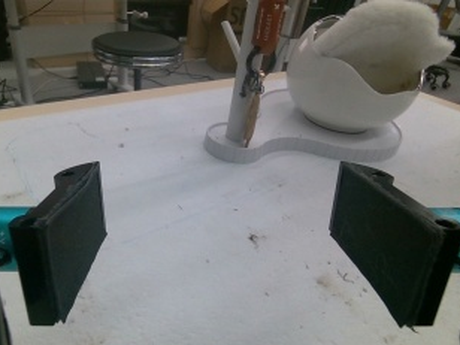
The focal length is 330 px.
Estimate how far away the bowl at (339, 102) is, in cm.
33.3
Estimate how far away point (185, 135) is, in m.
0.337
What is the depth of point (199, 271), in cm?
19.7
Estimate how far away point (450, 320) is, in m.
0.186
